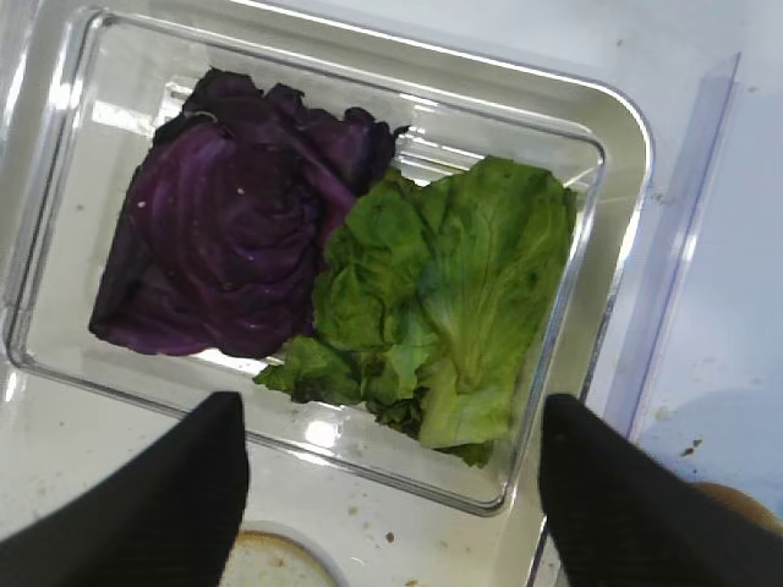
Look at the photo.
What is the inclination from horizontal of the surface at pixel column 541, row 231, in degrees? 40
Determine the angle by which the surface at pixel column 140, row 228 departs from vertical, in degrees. 53
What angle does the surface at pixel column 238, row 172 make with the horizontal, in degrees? 25
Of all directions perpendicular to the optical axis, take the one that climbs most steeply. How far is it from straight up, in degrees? 84
